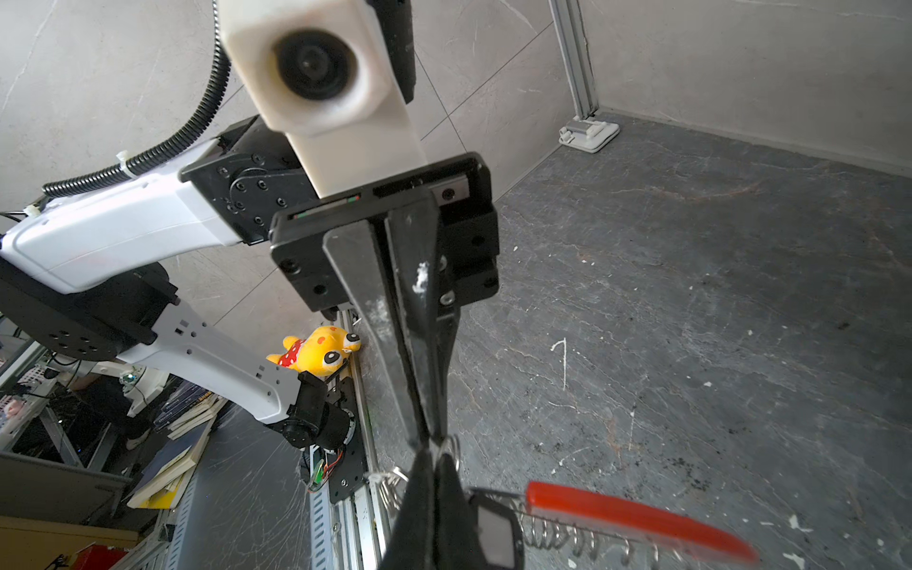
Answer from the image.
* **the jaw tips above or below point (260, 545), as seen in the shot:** above
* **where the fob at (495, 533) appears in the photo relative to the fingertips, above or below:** below
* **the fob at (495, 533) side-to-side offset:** 0.012 metres to the right
